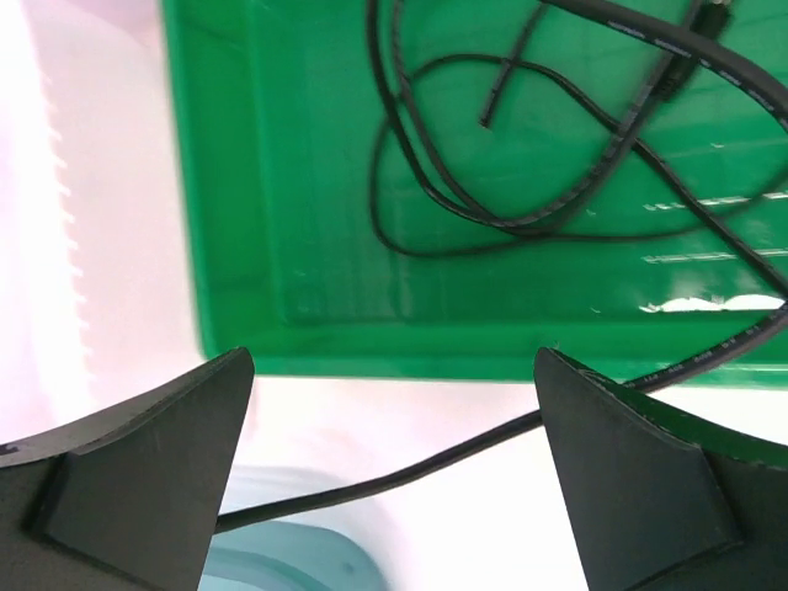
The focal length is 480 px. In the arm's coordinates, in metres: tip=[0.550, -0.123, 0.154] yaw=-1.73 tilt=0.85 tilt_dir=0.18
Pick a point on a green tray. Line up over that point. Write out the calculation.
Green tray: at (280, 111)
Where the gripper would land: (479, 311)
Offset right in the picture ~ -0.130 m
Offset up in the picture ~ 0.124 m
Picture right, in the arm's axes = (cos(yaw), sin(yaw)) = (cos(-1.73), sin(-1.73)) = (-0.159, -0.987)
Picture up, in the arm's axes = (-sin(yaw), cos(yaw)) = (0.987, -0.159)
Move = offset right * picture right + offset up * picture up = -0.130 * (-0.159, -0.987) + 0.124 * (0.987, -0.159) = (0.143, 0.109) m
Target = tip + move = (0.550, -0.123) + (0.143, 0.109) = (0.693, -0.014) m
Distance to move = sqrt(0.143**2 + 0.109**2) = 0.180 m
Already lined up (within 0.02 m)? 0.180 >= 0.02, so no
